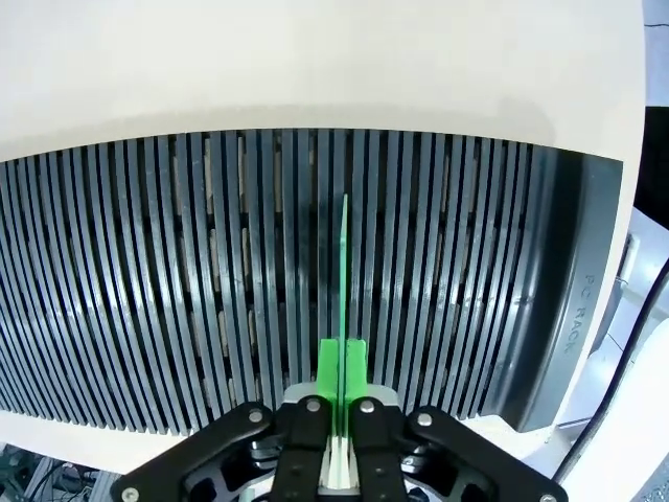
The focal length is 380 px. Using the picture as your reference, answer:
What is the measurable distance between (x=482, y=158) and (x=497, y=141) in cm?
1.2

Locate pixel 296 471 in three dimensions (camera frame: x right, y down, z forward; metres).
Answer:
(-0.009, 0.049, 0.078)

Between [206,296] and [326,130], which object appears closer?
[326,130]

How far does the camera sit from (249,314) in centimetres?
18.9

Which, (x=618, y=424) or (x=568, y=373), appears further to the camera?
(x=618, y=424)

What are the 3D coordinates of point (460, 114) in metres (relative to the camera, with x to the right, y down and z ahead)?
(0.068, -0.079, 0.183)

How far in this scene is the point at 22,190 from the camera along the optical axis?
0.484 ft

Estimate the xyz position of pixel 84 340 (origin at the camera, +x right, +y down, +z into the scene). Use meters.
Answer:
(-0.144, 0.046, 0.179)

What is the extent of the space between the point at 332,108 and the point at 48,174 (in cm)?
15.2

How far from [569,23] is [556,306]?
17.7 centimetres

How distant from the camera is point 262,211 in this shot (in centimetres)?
17.0

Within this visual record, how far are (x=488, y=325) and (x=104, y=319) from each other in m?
0.216

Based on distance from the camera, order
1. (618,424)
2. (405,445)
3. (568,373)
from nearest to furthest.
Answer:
(405,445) → (568,373) → (618,424)

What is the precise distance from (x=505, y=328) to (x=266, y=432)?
0.536 ft

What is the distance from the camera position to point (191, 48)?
15.6 centimetres

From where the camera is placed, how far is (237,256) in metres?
0.174

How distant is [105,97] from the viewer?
0.517 feet

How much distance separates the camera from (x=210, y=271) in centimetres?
17.4

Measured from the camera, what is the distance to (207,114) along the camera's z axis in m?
0.170

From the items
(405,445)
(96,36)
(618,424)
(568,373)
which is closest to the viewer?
(405,445)

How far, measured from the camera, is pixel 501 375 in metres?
0.218

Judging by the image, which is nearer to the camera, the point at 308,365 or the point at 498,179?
the point at 498,179

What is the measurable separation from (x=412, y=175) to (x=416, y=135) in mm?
19
